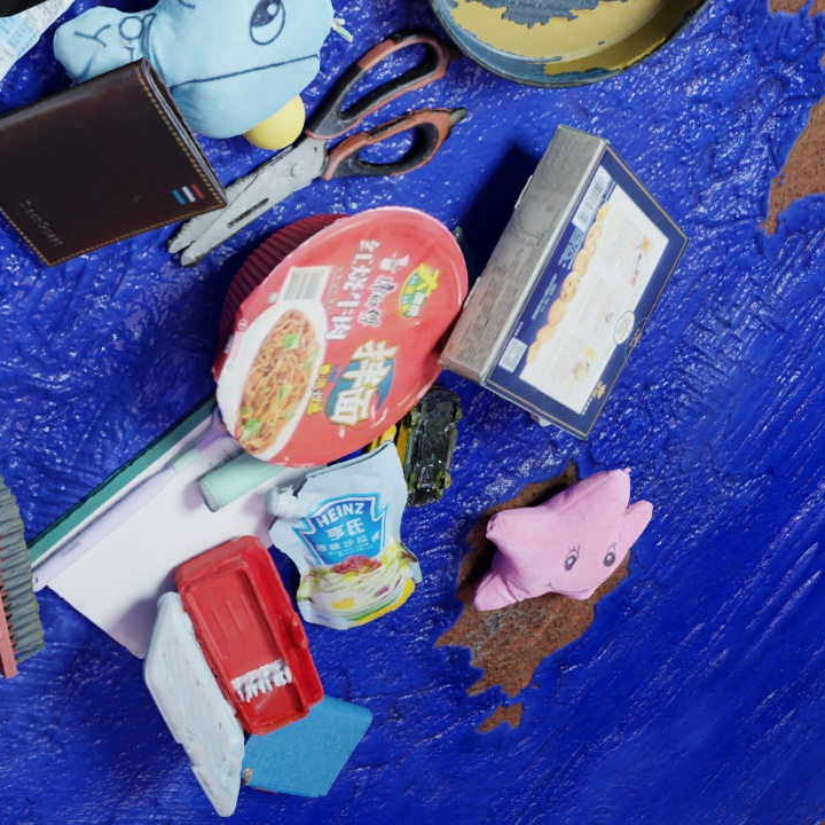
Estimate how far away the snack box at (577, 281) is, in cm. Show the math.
Edges: (619, 156), (497, 395)
Actual size ≈ 19.6 cm
Size in the image = √((619 - 497)² + (395 - 156)²) = 268 px
Focal length ≈ 1050 px
Depth = focal length · actual size / size in the image = 1050 · 19.6 / 268 = 76.8 cm
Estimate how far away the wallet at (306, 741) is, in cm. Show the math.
Edges: (245, 741), (361, 741)
Actual size ≈ 10.5 cm
Size in the image = 361 - 245 = 116 px
Depth = focal length · actual size / size in the image = 1050 · 10.5 / 116 = 95.0 cm
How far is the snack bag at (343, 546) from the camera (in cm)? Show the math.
Edges: (323, 468), (382, 615)
Actual size ≈ 12.5 cm
Size in the image = √((382 - 323)² + (615 - 468)²) = 158 px
Depth = focal length · actual size / size in the image = 1050 · 12.5 / 158 = 83.1 cm
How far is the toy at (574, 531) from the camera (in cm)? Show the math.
Edges: (475, 590), (650, 519)
Actual size ≈ 17.1 cm
Size in the image = √((650 - 475)² + (590 - 519)²) = 189 px
Depth = focal length · actual size / size in the image = 1050 · 17.1 / 189 = 95.0 cm
